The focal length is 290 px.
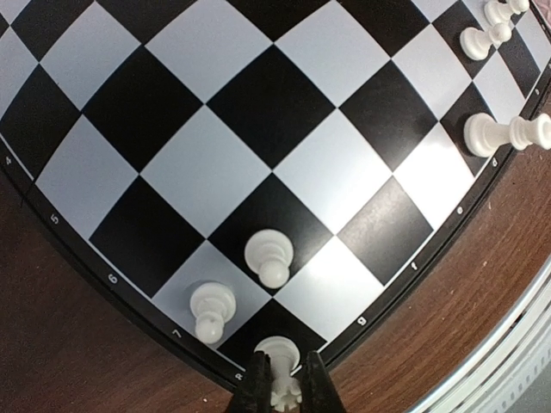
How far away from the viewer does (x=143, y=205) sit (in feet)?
0.290

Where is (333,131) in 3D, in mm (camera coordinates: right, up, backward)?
(17, 28, -95)

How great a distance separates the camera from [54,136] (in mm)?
79

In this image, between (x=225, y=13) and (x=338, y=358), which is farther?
(x=338, y=358)

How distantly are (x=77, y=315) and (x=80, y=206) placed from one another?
58 millimetres

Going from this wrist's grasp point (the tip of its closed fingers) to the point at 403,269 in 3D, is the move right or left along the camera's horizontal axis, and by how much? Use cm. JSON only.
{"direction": "right", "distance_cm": 4.7}

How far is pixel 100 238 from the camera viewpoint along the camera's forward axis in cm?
8.8

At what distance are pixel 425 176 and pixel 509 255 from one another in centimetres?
10.1

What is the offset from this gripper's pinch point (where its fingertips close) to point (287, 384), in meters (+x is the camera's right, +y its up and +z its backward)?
(0.000, -0.001, 0.011)

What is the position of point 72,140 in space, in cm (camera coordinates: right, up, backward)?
(-7.3, 2.6, -8.0)

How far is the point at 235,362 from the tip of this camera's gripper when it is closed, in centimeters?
2.3

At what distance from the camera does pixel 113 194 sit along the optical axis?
86 millimetres

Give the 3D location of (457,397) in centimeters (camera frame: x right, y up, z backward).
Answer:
(12.6, -13.2, -15.5)

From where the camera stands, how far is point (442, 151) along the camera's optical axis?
103 millimetres

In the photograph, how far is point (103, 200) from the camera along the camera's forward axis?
0.282ft

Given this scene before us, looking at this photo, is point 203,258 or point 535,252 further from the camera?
point 535,252

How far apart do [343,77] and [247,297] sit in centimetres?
8.5

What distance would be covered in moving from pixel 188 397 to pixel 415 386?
13.2 centimetres

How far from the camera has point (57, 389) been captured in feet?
0.356

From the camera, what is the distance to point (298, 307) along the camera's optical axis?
103 millimetres

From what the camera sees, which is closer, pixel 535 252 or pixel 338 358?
pixel 338 358

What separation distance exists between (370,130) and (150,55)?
81mm

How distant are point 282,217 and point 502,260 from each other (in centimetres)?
14.3

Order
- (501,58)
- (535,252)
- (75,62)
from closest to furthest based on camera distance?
(75,62) → (501,58) → (535,252)

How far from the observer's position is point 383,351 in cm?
13.4

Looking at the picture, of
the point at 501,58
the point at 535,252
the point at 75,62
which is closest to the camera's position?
the point at 75,62

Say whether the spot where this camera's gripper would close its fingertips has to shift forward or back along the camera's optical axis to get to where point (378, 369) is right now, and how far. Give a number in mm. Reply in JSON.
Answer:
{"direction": "forward", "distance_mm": 43}
